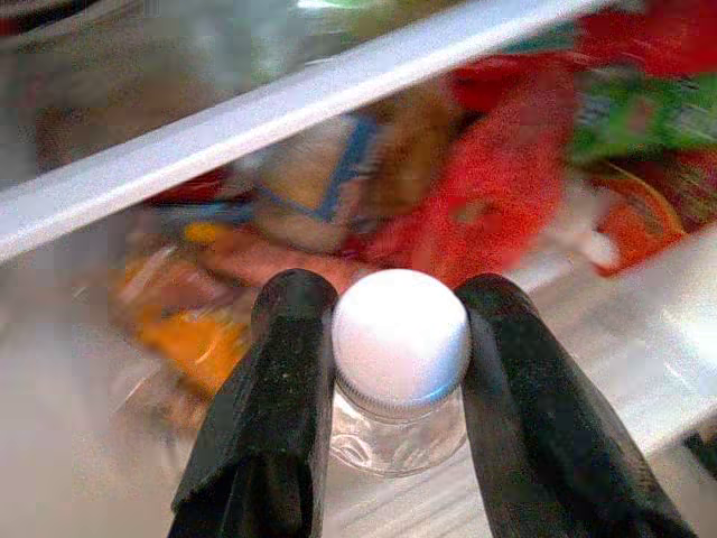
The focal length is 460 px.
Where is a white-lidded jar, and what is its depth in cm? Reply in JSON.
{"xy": [399, 331], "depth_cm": 8.4}
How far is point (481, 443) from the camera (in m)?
0.080
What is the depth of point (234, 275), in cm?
34.6
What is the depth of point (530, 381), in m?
0.064
